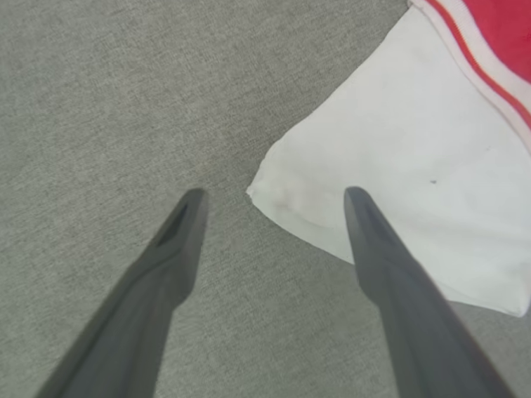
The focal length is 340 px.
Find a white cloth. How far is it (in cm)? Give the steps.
Pixel: (407, 137)
Edge pixels: (328, 99), (530, 301)
Size in the image = √((530 − 328)² + (301 − 99)²) = 286 px
Real size ≈ 13.1 cm
Depth = focal length × real size / size in the image = 340 × 13.1 / 286 = 15.6 cm
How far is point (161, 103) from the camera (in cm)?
16.7
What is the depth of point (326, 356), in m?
0.158
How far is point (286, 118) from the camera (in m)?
0.166
